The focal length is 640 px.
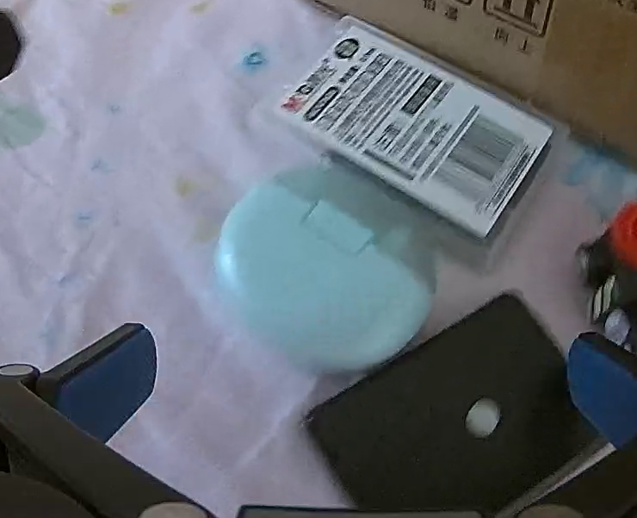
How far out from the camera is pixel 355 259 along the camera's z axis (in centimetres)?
15.9

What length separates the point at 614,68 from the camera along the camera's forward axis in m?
0.158

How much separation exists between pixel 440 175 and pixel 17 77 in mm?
162

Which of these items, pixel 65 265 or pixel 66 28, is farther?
pixel 66 28

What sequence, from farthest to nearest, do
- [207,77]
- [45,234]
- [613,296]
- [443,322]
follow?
[207,77], [45,234], [443,322], [613,296]

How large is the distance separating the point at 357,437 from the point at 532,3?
0.124m

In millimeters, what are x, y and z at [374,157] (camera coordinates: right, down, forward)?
(16, -29, 183)

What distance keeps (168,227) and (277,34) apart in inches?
3.24

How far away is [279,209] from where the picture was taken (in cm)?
16.8

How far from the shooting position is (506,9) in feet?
0.546

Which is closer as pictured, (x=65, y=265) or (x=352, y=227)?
(x=352, y=227)

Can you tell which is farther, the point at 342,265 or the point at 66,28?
the point at 66,28

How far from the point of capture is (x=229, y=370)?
0.171 metres

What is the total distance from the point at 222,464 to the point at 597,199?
0.134m

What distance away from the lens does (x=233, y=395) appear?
168mm

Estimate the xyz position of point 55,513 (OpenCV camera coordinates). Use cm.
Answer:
(-2.7, 2.7, 5.9)

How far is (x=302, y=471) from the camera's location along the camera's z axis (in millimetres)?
158

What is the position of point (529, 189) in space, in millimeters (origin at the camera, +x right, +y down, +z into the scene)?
(64, -20, 186)

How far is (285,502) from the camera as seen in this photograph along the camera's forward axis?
0.508 ft

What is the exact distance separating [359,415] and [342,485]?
0.018m

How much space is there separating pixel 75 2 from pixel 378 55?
129 millimetres

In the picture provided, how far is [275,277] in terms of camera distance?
0.530 feet

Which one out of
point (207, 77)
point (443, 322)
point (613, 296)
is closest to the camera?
point (613, 296)
